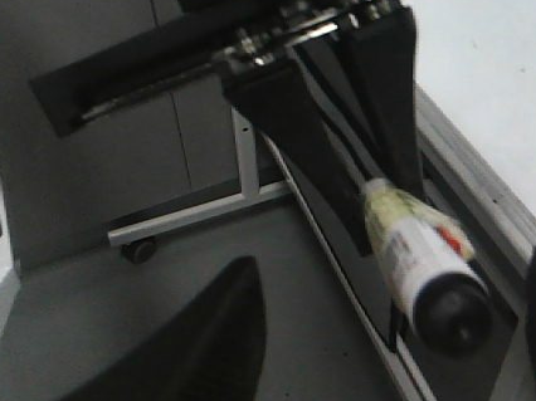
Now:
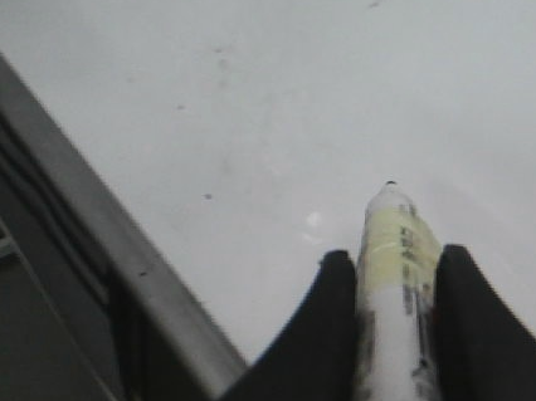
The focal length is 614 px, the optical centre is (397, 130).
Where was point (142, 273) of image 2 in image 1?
[494, 200]
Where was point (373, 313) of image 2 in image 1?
moved
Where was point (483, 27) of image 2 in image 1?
out of view
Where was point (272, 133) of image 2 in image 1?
out of view
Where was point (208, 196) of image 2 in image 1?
out of view
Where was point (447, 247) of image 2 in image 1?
on the gripper
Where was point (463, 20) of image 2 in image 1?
out of view
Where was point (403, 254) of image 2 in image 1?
moved
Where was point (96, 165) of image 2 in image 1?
[448, 114]
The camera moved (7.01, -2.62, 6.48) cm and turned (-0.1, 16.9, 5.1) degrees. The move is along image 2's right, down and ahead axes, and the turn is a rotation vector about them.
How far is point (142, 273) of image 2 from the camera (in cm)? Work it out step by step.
Match in image 1: (494, 200)
Lens distortion: small
With the camera's turn undone = (494, 200) rotated by (0.1, -16.9, -5.1) degrees = (318, 198)
Parallax in x = 318 − 142 = 176 px
Pixels from centre = 318 − 397 = -79 px
Depth = (focal length × move right − pixels from centre × move ahead) / parallax = (614 × 7.01 − (-79) × 6.48) / 176 = (4304.14 − (-511.92)) / 176 = 4816.06 / 176 = 27.4 cm
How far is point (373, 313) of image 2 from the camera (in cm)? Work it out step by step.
Match in image 1: it moved, so can't triangulate
Depth by eye ≈ 9.5 cm
